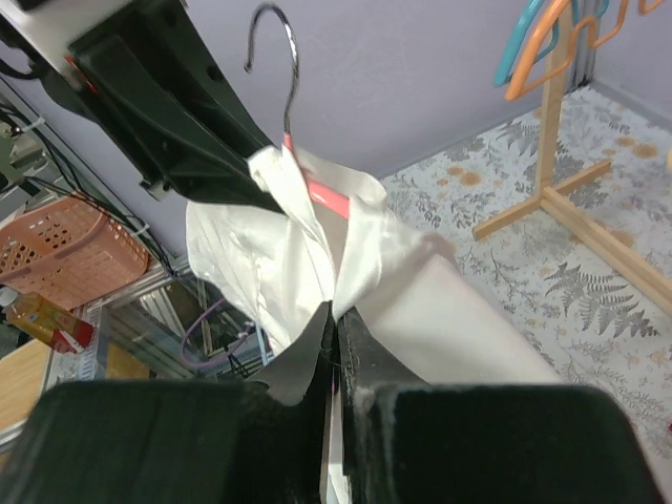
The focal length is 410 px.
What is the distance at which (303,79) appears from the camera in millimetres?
755

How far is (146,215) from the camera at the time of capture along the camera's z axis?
2.775ft

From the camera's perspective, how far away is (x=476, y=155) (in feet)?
2.796

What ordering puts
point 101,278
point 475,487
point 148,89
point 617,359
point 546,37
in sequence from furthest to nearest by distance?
point 101,278, point 617,359, point 546,37, point 148,89, point 475,487

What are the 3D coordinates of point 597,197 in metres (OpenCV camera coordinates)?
(0.444, -0.101, 0.699)

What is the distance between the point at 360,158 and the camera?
0.910 meters

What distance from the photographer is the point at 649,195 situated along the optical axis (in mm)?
672

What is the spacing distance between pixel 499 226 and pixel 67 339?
0.845m

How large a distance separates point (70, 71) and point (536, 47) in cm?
29.4

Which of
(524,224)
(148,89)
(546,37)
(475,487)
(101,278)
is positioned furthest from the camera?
(101,278)

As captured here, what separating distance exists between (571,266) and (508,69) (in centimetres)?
43.4

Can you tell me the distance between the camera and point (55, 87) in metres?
0.270

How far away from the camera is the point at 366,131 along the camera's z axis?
0.869 m

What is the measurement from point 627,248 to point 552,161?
17.2 cm

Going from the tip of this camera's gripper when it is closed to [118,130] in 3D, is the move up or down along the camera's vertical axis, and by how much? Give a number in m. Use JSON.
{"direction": "up", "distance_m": 0.091}

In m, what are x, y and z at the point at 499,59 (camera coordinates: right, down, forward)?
(0.330, -0.409, 0.843)

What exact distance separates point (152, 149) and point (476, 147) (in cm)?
76.6

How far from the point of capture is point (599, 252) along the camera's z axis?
62.8cm

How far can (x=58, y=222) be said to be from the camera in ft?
3.117

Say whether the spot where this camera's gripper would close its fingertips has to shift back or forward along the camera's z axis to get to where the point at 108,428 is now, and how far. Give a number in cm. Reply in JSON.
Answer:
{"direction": "back", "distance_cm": 11.7}

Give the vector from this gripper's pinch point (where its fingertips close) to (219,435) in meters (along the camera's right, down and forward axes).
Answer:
(-0.009, -0.005, -0.118)

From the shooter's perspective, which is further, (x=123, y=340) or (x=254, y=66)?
(x=123, y=340)

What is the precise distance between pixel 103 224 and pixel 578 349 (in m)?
0.846

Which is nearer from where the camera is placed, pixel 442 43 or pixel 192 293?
pixel 442 43

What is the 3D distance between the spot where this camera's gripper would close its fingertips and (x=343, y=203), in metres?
0.063

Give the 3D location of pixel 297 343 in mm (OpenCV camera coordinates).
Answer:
(-11, 22, 103)

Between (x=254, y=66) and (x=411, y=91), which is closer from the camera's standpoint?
(x=254, y=66)
